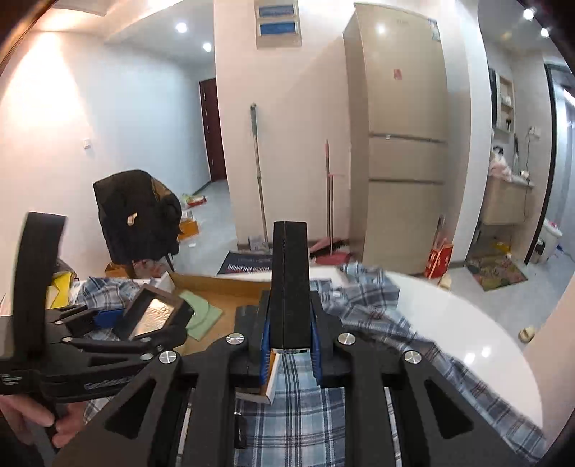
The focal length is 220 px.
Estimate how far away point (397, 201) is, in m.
1.154
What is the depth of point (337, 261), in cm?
161.4
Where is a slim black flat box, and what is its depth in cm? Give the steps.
Position in the image: (289, 283)
Edges: (271, 285), (309, 285)
Size in the image = 309 - 271 = 38 px
Actual size: about 1.9 cm
Distance = focal length * actual size / size in the image = 220 * 1.9 / 38 = 11.0 cm
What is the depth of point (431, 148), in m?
0.971
